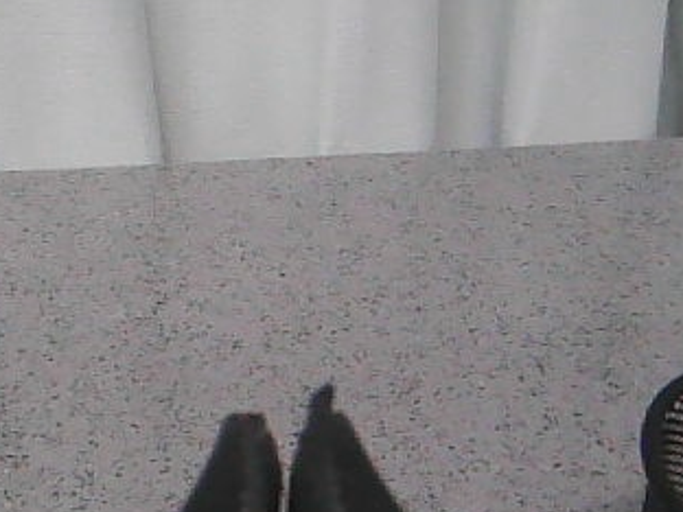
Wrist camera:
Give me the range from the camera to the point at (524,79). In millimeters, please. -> 614mm from the camera.
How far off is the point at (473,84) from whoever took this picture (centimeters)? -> The depth is 62.7cm.
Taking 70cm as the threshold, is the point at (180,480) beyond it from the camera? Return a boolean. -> false
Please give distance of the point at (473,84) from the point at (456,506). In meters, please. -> approx 0.290m
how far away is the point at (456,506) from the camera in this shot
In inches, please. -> Roughly 16.3in.
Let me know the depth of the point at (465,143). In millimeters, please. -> It's 649mm away.
